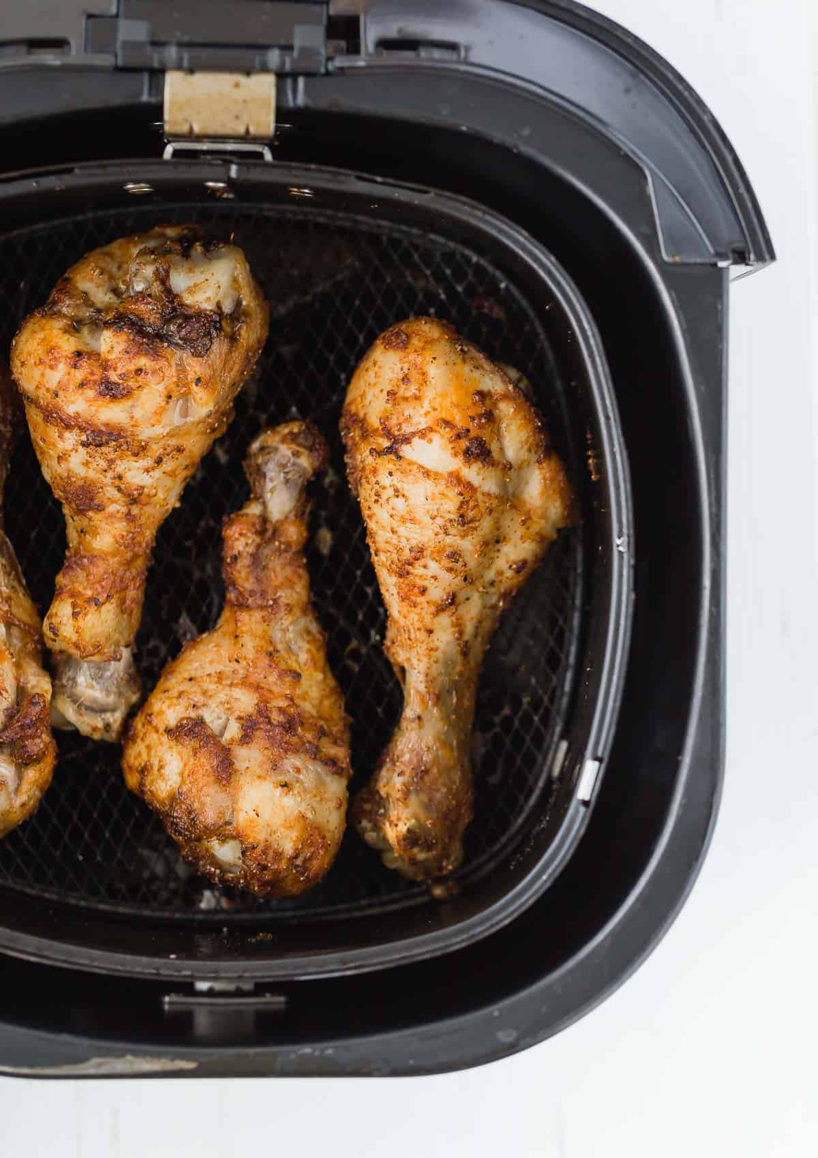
the browned chicken drumstick @ 440,563 longest visible dimension - 13.0 cm
